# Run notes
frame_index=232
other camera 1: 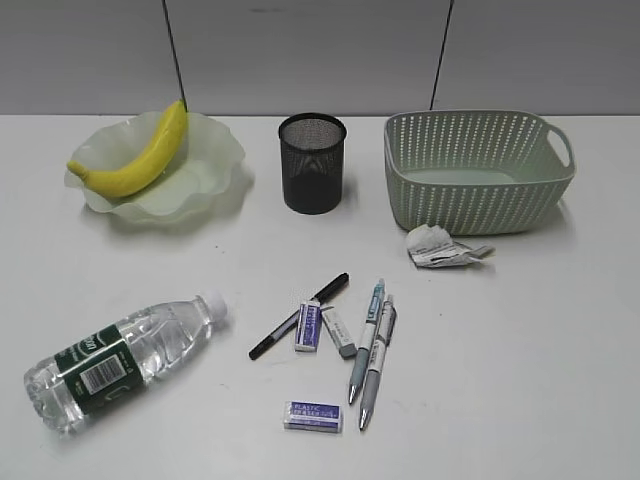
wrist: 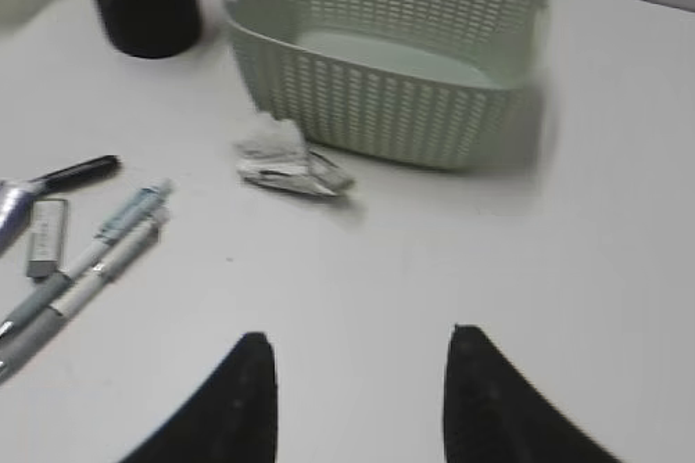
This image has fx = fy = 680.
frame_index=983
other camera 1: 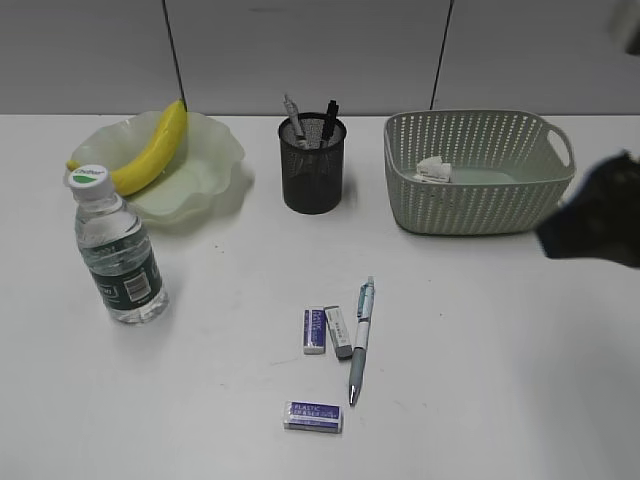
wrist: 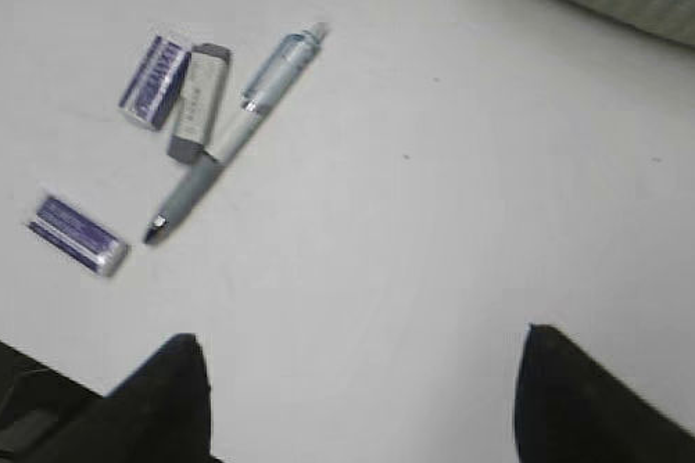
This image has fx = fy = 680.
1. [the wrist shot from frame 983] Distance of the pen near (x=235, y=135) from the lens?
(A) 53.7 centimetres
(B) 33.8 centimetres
B
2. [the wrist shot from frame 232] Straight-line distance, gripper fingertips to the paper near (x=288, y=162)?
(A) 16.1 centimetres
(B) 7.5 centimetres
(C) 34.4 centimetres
C
